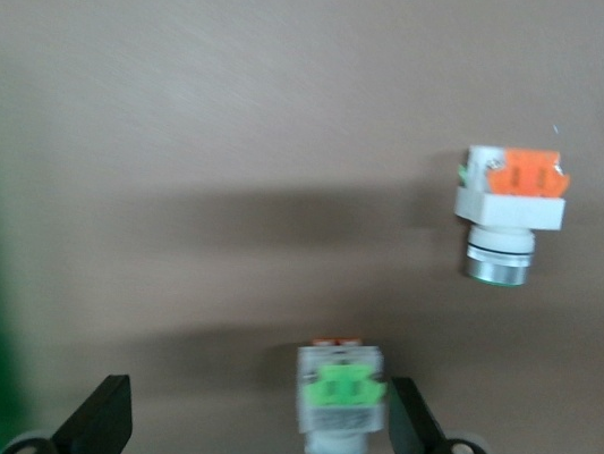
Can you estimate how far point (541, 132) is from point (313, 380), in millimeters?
About 164 mm, straight-line.
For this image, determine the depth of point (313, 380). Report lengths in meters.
I'd say 0.212 m.
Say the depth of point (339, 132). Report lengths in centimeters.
It's roughly 20.9 cm from the lens.
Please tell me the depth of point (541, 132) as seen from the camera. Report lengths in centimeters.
Somewhere near 21.7 cm.
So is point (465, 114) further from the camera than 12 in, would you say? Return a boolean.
false
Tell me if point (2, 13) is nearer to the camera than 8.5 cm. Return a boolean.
false
